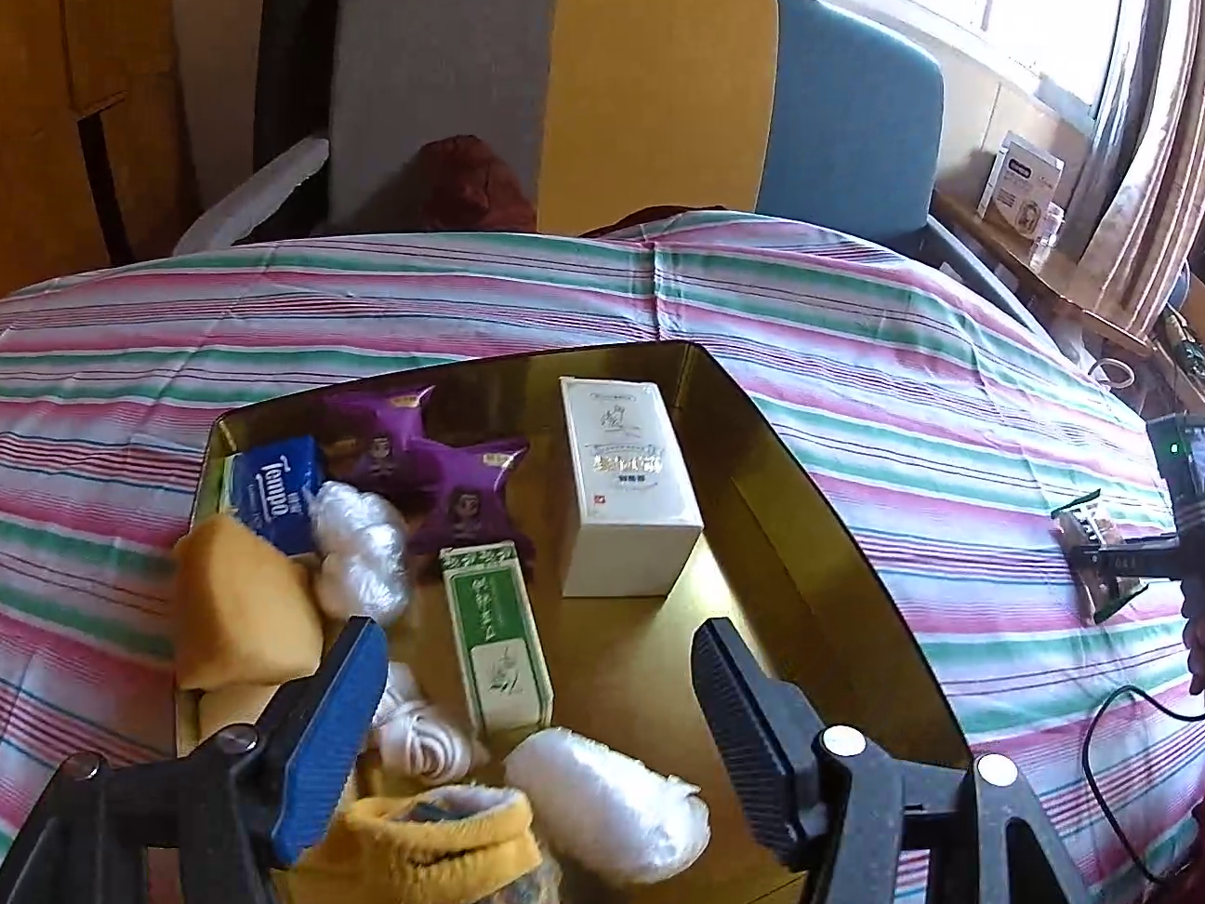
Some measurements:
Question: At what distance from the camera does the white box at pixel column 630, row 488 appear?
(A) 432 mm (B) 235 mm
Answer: B

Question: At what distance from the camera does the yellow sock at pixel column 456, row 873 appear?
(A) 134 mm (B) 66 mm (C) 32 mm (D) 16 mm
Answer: A

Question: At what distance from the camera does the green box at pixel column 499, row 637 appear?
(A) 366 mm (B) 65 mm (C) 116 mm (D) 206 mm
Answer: D

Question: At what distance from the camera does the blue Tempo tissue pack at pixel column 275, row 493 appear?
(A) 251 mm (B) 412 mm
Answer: A

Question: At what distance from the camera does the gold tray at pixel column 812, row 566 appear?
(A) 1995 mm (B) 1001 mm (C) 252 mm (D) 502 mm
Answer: C

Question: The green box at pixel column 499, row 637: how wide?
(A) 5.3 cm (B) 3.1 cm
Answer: B

